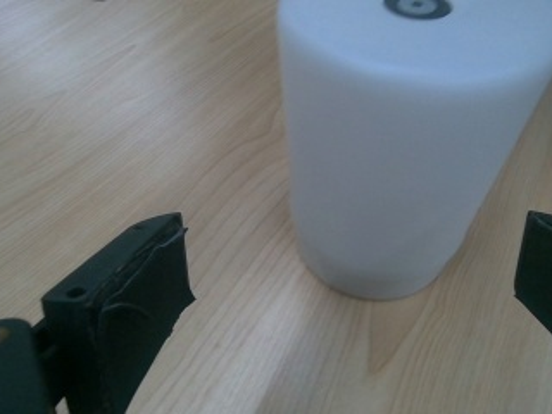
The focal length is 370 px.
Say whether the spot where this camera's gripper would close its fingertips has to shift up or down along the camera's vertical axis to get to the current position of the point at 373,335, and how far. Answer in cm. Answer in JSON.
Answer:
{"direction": "down", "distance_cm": 5.2}

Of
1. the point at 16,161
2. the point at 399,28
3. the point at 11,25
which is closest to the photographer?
the point at 399,28

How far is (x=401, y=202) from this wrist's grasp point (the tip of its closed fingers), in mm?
27

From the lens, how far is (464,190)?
12.0cm

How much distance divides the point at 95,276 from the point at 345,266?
113mm

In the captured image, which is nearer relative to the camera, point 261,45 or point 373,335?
point 373,335

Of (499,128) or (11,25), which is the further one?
(11,25)

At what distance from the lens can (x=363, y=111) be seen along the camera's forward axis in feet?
0.336

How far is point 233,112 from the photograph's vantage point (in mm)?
264

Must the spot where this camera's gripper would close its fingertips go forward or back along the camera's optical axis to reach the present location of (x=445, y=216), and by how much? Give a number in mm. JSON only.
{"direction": "forward", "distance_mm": 19}

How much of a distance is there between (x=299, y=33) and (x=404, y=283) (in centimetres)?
11.5

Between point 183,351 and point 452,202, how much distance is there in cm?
12.9

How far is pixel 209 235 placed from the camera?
0.671 feet

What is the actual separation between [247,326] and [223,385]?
2.6 centimetres

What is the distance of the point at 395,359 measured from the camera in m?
0.159

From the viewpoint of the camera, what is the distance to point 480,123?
0.097 m

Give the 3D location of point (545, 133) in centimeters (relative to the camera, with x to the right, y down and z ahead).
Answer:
(18.1, -4.9, 23.3)

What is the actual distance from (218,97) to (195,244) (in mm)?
124

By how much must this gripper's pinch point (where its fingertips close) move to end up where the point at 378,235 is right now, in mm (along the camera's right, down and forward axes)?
(19, 4, 29)

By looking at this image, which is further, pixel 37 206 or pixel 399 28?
pixel 37 206

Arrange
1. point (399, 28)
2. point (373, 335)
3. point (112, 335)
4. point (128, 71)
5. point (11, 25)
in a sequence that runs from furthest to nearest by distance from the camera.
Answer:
1. point (11, 25)
2. point (128, 71)
3. point (373, 335)
4. point (399, 28)
5. point (112, 335)

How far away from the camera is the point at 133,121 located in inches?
10.45

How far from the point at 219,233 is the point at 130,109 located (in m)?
0.130

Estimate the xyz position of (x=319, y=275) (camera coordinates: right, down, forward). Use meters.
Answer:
(0.022, 0.033, 0.181)

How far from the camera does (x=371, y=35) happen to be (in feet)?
0.325

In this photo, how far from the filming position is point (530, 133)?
234 millimetres

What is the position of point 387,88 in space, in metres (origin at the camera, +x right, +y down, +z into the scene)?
(0.029, -0.031, 0.094)
